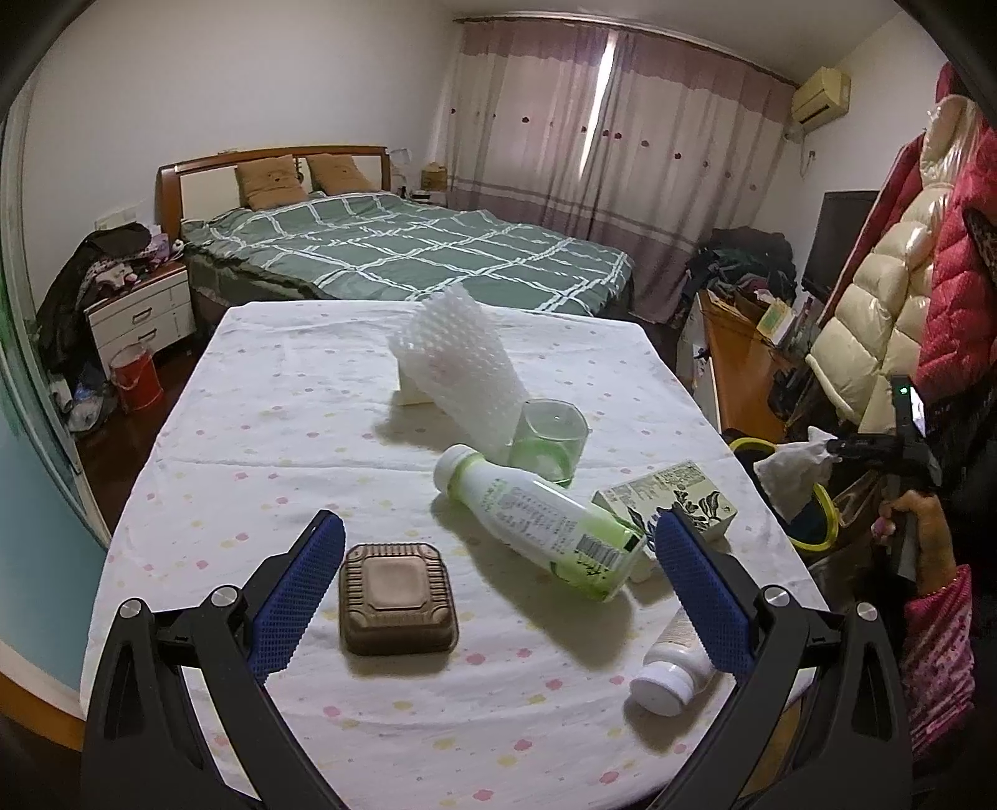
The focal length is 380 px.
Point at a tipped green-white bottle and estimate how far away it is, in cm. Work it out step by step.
Position in the image: (536, 521)
Opposite edges: (515, 552), (553, 483)
Size in pixels = sqrt((553 - 515)^2 + (552 - 483)^2) = 79 px
Actual size: about 4.8 cm
Distance from the camera = focal length * actual size / size in pixels = 380 * 4.8 / 79 = 23.1 cm
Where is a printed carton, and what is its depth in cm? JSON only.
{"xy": [680, 496], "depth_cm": 28.3}
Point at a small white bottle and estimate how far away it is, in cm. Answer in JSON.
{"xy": [670, 670], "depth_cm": 15.7}
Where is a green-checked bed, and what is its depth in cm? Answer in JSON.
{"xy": [412, 250], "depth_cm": 148.1}
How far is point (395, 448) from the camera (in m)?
0.32
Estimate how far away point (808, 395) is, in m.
0.74
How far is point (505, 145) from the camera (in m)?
2.75
